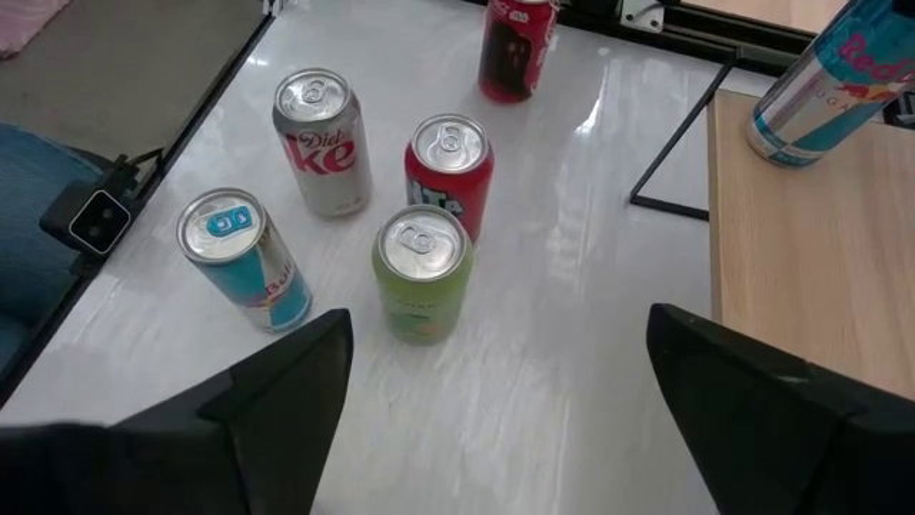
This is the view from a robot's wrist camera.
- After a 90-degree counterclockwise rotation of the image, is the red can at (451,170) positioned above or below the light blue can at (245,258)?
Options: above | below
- above
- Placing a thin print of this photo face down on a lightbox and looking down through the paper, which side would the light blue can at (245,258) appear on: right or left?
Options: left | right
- right
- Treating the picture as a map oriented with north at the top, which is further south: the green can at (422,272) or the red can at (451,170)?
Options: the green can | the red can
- the green can
